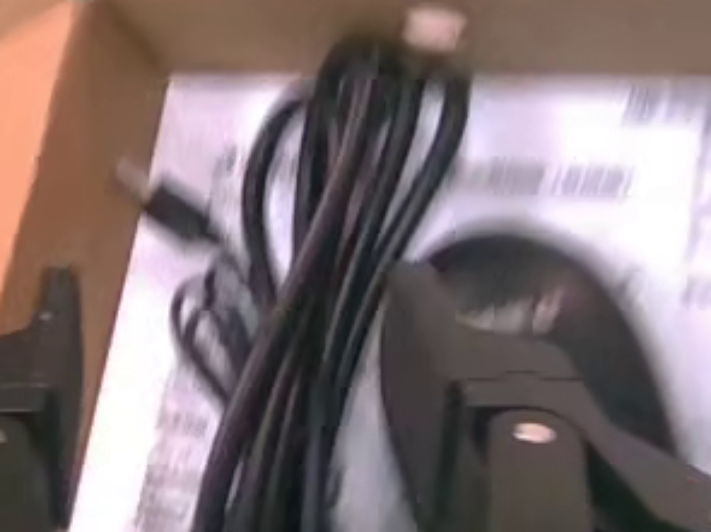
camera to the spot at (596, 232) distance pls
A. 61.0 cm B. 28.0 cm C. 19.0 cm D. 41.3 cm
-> B. 28.0 cm
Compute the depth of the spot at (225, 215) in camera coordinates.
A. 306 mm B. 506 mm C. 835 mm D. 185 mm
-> A. 306 mm
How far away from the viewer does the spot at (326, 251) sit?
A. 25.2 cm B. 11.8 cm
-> A. 25.2 cm
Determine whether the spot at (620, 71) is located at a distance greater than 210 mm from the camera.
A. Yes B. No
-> A. Yes
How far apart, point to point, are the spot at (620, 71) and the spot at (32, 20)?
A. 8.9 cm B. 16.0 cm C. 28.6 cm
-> B. 16.0 cm
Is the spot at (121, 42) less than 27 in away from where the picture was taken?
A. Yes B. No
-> A. Yes
